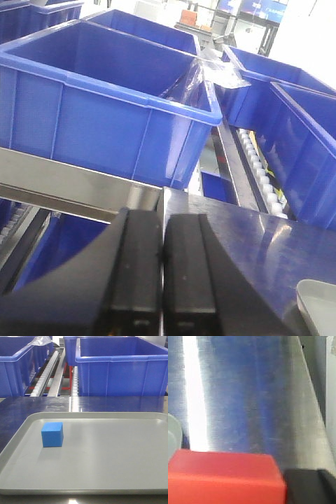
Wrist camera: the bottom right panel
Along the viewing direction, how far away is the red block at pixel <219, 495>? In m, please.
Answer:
0.103
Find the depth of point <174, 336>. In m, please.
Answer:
0.495
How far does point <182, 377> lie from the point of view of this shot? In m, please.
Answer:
0.438
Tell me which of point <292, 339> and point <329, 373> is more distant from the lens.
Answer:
point <329, 373>
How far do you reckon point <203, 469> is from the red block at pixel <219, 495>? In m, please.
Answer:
0.010
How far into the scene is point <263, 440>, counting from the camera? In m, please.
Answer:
0.367
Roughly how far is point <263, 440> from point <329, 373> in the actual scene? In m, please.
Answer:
0.551
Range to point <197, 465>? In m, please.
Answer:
0.111
